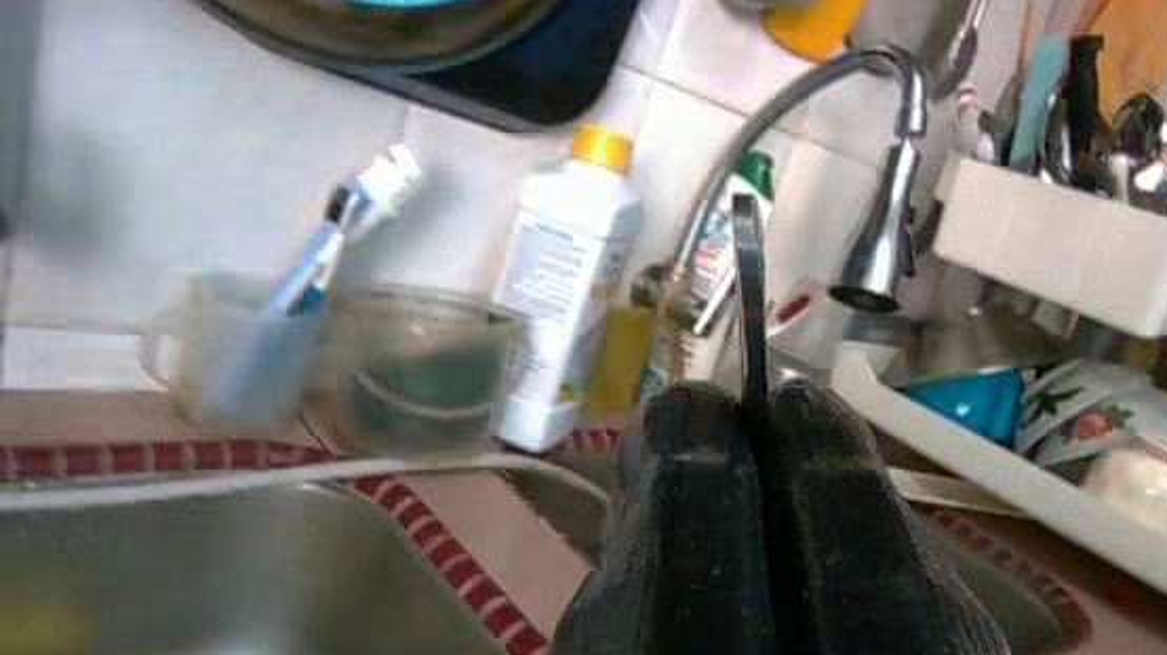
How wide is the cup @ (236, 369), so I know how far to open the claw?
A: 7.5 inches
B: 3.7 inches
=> B: 3.7 inches
